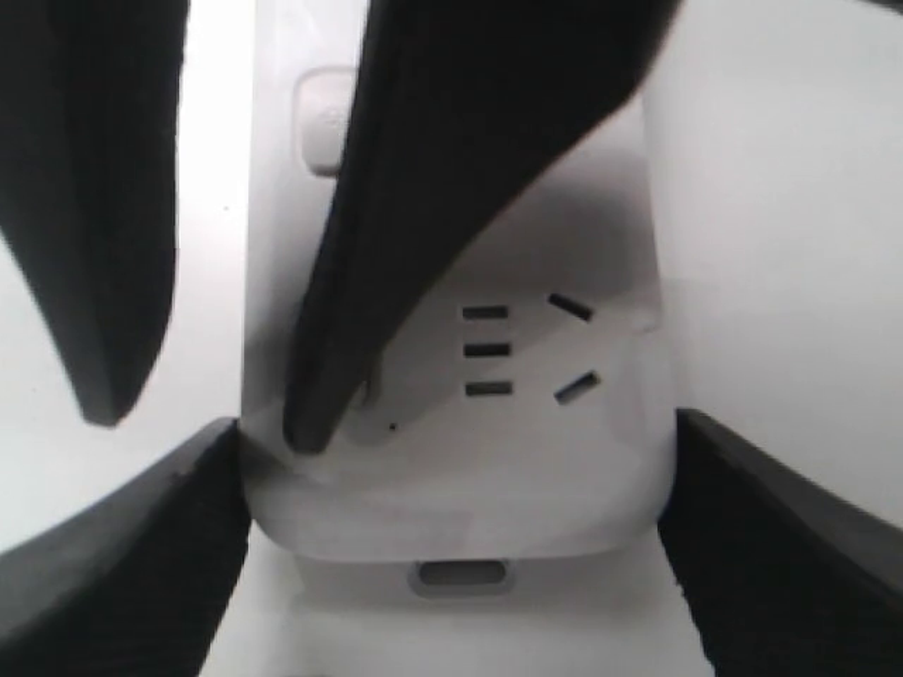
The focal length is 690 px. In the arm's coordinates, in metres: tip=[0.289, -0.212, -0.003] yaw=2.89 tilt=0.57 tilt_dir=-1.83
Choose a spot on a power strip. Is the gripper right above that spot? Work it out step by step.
Power strip: pixel (466, 481)
Where the gripper would land: (458, 492)
Offset right in the picture ≈ 0.000 m
Offset up in the picture ≈ 0.002 m
Picture right, in the arm's axes = (cos(yaw), sin(yaw)) = (cos(2.89), sin(2.89)) = (-0.969, 0.249)
Picture up, in the arm's axes = (-sin(yaw), cos(yaw)) = (-0.249, -0.969)
Move = offset right · picture right + offset up · picture up = 0.000 · (-0.969, 0.249) + 0.002 · (-0.249, -0.969) = (0.000, -0.002) m
Goal = tip + move = (0.289, -0.212) + (0.000, -0.002) = (0.289, -0.214) m
Length of the move = √(0.000² + (-0.002)²) = 0.002 m
Lined up (within 0.02 m)? 0.002 < 0.02, so yes
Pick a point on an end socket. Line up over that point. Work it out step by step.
End socket: pixel (515, 346)
Where the gripper would land: (458, 492)
Offset right in the picture ≈ 0.008 m
Offset up in the picture ≈ 0.024 m
Picture right, in the arm's axes = (cos(yaw), sin(yaw)) = (cos(2.89), sin(2.89)) = (-0.969, 0.249)
Picture up, in the arm's axes = (-sin(yaw), cos(yaw)) = (-0.249, -0.969)
Move = offset right · picture right + offset up · picture up = 0.008 · (-0.969, 0.249) + 0.024 · (-0.249, -0.969) = (-0.014, -0.021) m
Goal = tip + move = (0.289, -0.212) + (-0.014, -0.021) = (0.275, -0.233) m
Length of the move = √((-0.014)² + (-0.021)²) = 0.025 m
Lined up already (within 0.02 m)? 0.025 ≥ 0.02, so no
